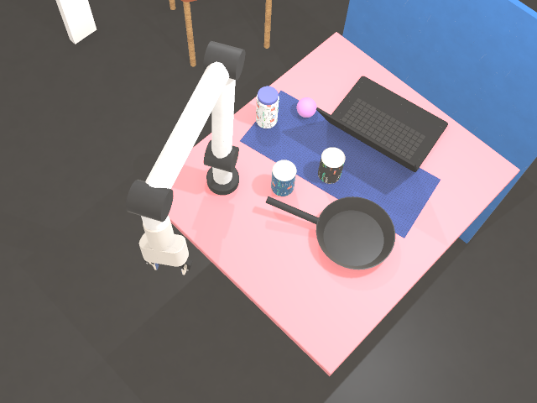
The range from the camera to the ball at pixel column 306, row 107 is 2.1 m.
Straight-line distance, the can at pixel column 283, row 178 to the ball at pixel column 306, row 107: 0.3 m.
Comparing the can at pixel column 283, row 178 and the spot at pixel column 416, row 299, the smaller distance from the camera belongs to the can at pixel column 283, row 178.
